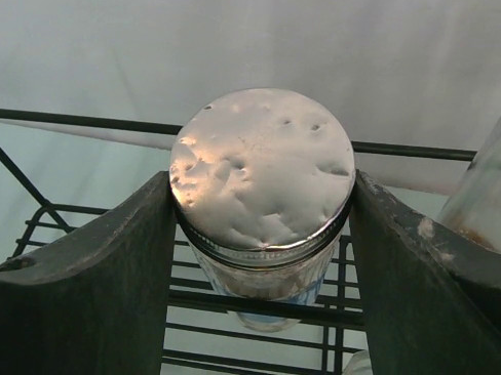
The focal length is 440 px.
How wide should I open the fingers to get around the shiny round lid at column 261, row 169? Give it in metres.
About 0.054 meters.
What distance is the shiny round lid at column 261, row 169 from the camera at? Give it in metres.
About 0.132 meters.
